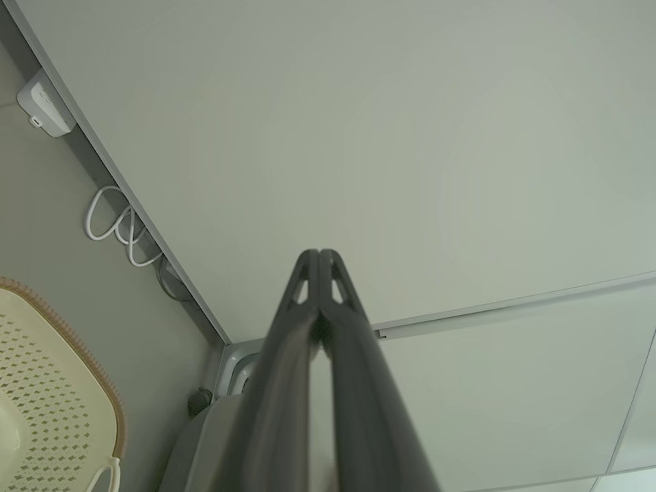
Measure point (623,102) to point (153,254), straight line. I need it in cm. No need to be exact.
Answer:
~101 cm.
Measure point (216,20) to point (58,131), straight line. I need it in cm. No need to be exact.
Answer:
~36 cm.
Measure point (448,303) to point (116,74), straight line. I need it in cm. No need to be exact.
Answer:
~85 cm.
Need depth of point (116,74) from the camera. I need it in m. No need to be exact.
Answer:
~0.54 m.
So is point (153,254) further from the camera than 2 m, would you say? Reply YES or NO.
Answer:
NO.
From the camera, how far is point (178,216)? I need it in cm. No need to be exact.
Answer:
~70 cm.
